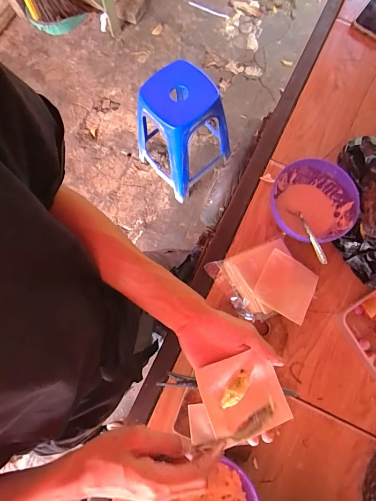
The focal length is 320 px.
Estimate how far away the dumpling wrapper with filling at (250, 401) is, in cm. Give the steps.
Edge pixels: (188, 414), (292, 414)
Physical size ≈ 13.4 cm
Size in the image = 292 - 188 = 104 px
Depth = focal length · physical size / size in the image = 320 · 13.4 / 104 = 41.2 cm
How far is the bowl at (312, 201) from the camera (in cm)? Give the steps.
Edge pixels: (270, 202), (360, 202)
Physical size ≈ 16.9 cm
Size in the image = 360 - 270 = 90 px
Depth = focal length · physical size / size in the image = 320 · 16.9 / 90 = 60.1 cm
